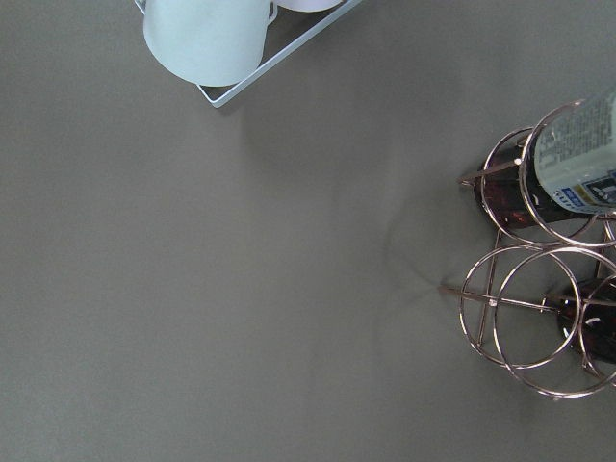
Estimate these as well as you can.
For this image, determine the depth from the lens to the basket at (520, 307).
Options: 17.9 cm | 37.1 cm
37.1 cm
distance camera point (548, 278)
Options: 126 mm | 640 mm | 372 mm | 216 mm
372 mm
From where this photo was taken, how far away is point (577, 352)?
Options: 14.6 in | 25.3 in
14.6 in
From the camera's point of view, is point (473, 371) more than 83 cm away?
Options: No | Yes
No
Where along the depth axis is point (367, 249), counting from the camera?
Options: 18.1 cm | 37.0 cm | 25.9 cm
37.0 cm
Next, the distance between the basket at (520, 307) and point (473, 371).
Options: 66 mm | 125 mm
66 mm
